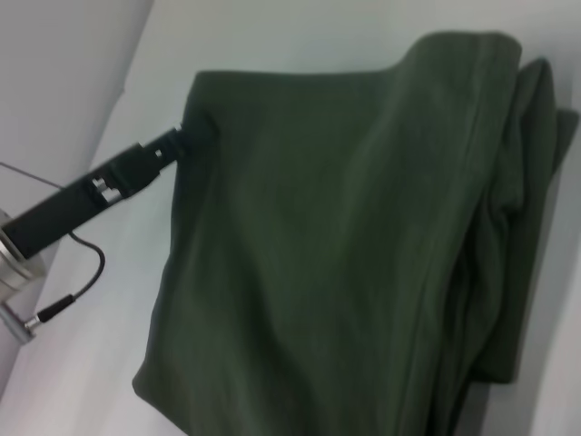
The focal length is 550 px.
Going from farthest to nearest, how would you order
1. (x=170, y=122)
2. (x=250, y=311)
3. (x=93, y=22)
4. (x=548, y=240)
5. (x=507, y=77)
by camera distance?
(x=93, y=22) → (x=170, y=122) → (x=250, y=311) → (x=507, y=77) → (x=548, y=240)

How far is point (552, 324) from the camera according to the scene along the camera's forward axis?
0.694ft

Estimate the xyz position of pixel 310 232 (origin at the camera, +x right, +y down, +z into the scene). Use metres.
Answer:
(0.009, 0.008, 0.335)

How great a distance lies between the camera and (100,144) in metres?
0.794

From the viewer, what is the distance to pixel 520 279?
0.744ft

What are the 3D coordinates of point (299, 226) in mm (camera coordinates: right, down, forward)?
(2, 4, 347)

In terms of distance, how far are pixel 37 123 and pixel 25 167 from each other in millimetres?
62

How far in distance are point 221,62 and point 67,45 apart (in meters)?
0.342

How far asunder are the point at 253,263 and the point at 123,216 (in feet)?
0.994

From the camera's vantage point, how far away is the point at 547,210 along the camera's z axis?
0.232 m

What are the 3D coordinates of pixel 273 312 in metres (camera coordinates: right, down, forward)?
(-0.013, 0.056, 0.329)

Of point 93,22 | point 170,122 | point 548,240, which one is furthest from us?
point 93,22

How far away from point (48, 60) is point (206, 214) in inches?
18.94

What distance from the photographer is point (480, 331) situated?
8.96 inches

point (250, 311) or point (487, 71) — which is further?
point (250, 311)

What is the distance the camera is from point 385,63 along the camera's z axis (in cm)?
35.1

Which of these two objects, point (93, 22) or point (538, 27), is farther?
point (93, 22)

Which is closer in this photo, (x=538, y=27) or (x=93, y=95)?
(x=538, y=27)

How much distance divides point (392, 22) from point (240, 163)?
15.2cm

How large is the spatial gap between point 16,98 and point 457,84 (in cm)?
65.7

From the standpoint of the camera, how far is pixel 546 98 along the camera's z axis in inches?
9.75

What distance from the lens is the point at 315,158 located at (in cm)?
36.5

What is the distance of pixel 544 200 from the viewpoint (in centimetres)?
23.0
